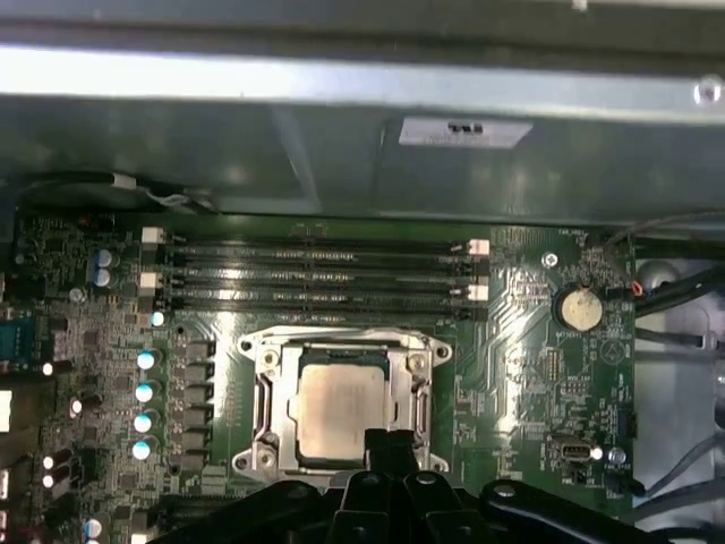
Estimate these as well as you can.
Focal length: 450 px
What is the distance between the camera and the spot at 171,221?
Around 0.214 meters
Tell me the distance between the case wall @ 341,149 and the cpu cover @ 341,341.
Around 0.111 meters
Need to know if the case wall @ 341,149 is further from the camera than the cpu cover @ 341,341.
No
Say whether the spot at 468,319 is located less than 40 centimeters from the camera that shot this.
Yes
